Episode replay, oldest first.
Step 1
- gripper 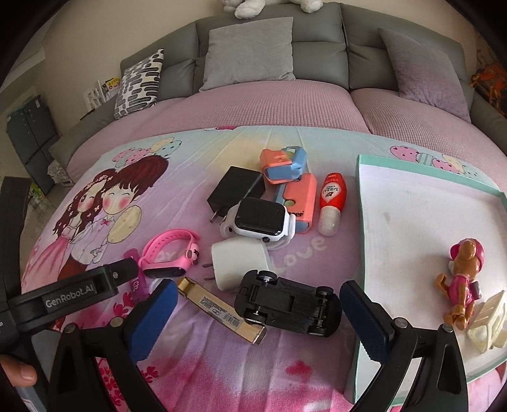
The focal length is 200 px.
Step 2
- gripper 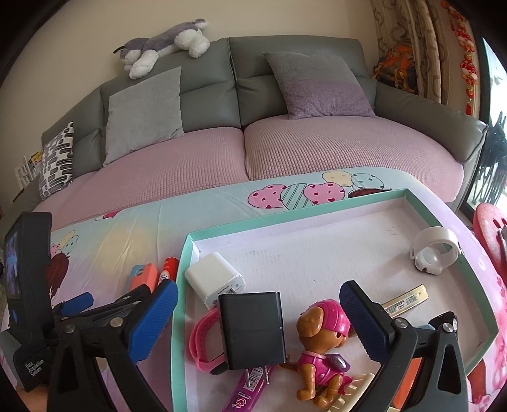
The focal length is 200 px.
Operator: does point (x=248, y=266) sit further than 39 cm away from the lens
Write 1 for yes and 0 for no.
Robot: 0
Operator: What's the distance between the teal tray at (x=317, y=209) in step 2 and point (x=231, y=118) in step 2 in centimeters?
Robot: 76.2 cm
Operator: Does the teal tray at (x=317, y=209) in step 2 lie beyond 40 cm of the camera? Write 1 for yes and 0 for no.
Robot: 0
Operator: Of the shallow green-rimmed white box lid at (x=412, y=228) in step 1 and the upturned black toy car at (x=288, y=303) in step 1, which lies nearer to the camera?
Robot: the upturned black toy car
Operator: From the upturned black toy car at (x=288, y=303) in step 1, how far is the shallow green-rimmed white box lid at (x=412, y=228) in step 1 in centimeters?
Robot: 14.8 cm
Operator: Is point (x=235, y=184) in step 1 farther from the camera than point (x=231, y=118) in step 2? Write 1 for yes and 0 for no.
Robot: 0
